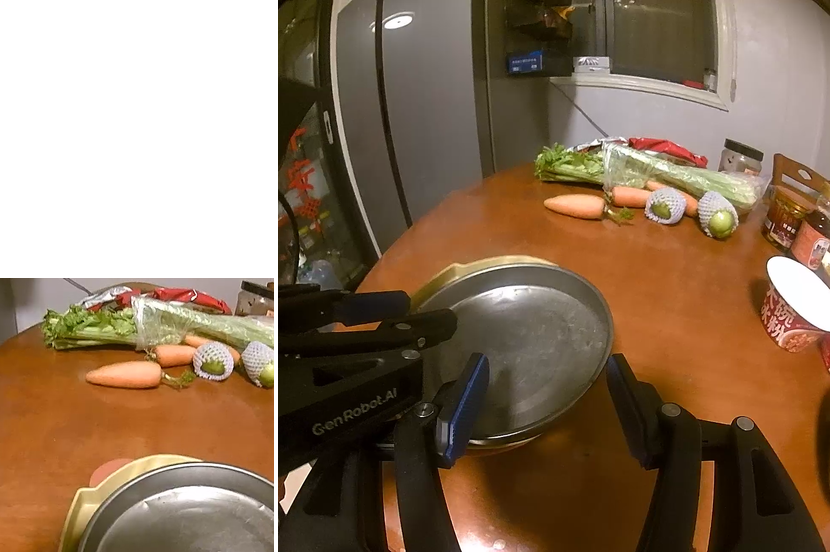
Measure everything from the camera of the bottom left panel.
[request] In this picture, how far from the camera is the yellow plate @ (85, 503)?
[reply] 15.4 centimeters.
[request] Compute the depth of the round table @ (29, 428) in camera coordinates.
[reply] 26.9 centimeters.
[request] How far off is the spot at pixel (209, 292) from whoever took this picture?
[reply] 134.0 centimeters.
